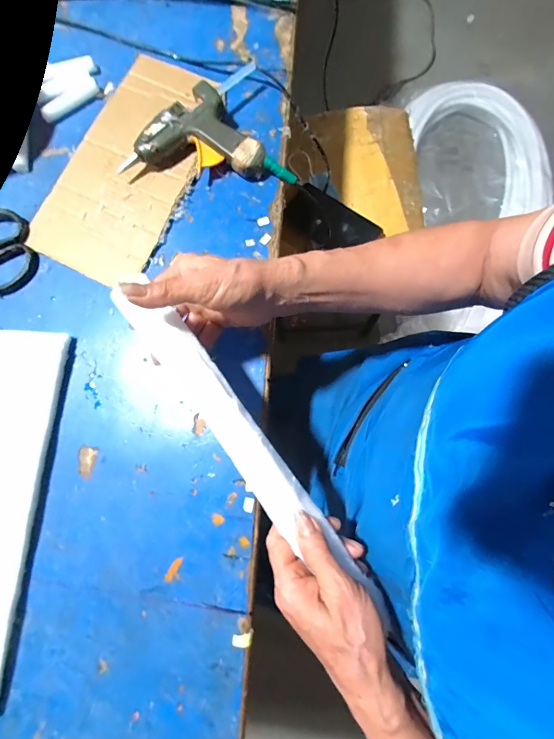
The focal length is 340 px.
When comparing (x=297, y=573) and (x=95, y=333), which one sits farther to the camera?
(x=95, y=333)

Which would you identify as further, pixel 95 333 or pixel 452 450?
pixel 95 333

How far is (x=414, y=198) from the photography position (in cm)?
60.2

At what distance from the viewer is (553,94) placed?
3.527 feet

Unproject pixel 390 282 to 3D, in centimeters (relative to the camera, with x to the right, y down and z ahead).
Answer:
(9.7, -7.5, 29.3)

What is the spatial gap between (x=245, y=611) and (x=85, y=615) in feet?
0.499

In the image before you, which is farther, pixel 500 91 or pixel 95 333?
pixel 500 91

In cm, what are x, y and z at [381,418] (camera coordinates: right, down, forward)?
(10.2, 4.8, 33.6)

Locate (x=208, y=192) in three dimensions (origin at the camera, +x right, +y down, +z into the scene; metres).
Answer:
(-0.078, -0.202, 0.392)

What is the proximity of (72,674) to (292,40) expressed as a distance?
2.360 feet

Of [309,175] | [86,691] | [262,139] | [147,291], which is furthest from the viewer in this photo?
[309,175]

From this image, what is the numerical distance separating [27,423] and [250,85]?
1.510ft

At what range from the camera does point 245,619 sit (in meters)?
0.310

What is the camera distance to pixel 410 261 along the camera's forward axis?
11.53 inches

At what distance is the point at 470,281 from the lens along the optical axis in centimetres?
29.4

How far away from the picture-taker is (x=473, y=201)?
1053 millimetres

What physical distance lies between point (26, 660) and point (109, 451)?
0.196 metres

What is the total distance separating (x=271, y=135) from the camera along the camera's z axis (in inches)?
15.69

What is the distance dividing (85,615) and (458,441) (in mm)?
362

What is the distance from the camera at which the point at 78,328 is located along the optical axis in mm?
370

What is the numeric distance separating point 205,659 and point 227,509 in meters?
0.130

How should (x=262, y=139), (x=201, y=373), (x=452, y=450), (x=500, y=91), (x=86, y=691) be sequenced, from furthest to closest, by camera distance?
(x=500, y=91)
(x=262, y=139)
(x=86, y=691)
(x=201, y=373)
(x=452, y=450)

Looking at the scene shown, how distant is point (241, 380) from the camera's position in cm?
35.2
